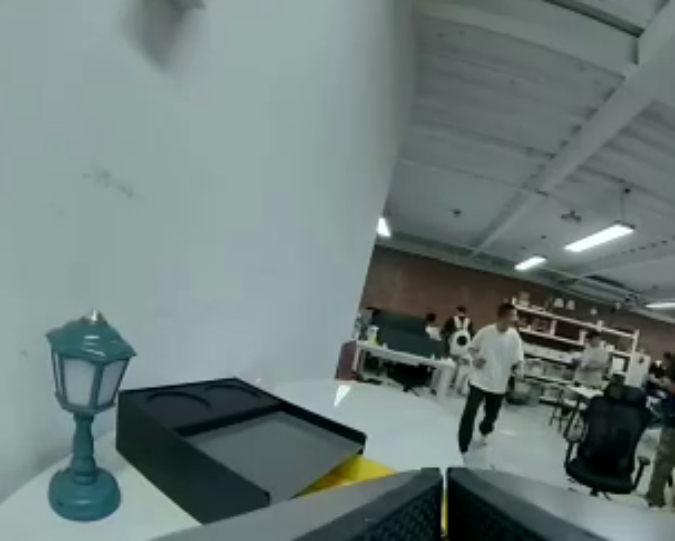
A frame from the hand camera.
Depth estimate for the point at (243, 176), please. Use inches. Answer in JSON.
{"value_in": 25.4}
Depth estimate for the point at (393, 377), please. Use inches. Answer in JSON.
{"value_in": 171.3}
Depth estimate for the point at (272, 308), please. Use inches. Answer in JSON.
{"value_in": 35.6}
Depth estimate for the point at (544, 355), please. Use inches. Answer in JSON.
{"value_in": 157.7}
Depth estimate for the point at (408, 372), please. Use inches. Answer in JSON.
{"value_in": 168.1}
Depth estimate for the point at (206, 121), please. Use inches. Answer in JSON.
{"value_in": 19.9}
